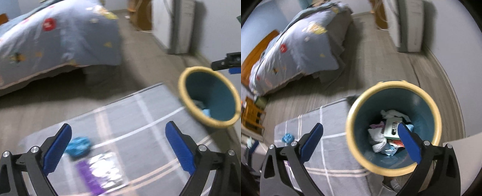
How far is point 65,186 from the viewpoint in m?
0.21

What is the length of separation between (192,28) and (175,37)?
9.38 inches

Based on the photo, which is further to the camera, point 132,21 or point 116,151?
point 132,21

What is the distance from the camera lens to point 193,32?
0.80 m

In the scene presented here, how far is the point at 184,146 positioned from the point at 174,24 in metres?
0.95

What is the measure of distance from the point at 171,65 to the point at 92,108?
2.123ft

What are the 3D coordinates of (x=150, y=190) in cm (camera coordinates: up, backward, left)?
(-20.7, -19.9, -6.6)

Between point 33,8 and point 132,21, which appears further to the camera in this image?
point 33,8

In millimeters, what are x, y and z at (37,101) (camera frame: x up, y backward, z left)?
(-37, -712, 605)

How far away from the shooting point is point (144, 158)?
252 mm

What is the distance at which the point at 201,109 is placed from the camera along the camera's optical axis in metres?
0.45

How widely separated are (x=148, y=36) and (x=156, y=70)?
66.6 cm

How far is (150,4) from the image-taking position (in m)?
1.06

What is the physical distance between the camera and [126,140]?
0.29 metres

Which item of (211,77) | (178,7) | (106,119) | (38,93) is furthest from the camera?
(38,93)

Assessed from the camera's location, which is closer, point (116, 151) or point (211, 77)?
point (116, 151)

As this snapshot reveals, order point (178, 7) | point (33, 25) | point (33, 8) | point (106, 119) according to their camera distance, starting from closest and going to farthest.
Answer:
point (106, 119) < point (33, 25) < point (178, 7) < point (33, 8)

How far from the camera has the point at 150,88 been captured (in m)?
0.38

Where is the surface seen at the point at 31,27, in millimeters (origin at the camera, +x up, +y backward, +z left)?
(377, -426, 490)

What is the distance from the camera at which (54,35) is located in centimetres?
47.1

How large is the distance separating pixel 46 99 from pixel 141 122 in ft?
2.30

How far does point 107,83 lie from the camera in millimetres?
757

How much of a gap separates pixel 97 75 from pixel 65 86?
0.27 m
